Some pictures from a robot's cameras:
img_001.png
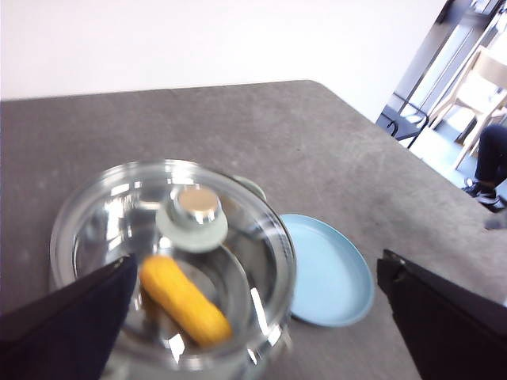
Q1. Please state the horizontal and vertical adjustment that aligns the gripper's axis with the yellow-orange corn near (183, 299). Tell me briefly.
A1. That's 79 mm to the left and 168 mm down.

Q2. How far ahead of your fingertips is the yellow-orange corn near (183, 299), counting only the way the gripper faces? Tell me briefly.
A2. 200 mm from the fingertips.

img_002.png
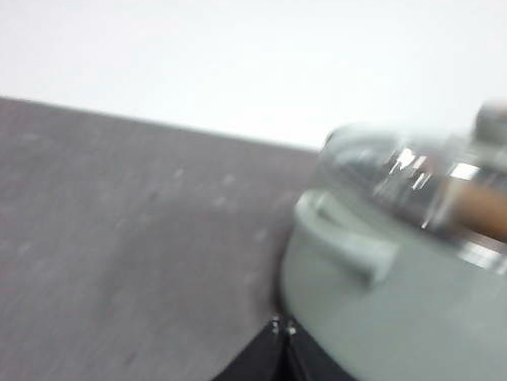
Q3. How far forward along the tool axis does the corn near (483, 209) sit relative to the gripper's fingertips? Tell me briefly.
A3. Still 254 mm.

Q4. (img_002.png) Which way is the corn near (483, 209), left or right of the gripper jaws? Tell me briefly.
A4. Right, that's it.

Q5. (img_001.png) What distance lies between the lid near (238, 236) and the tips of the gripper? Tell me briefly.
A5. Approximately 336 mm.

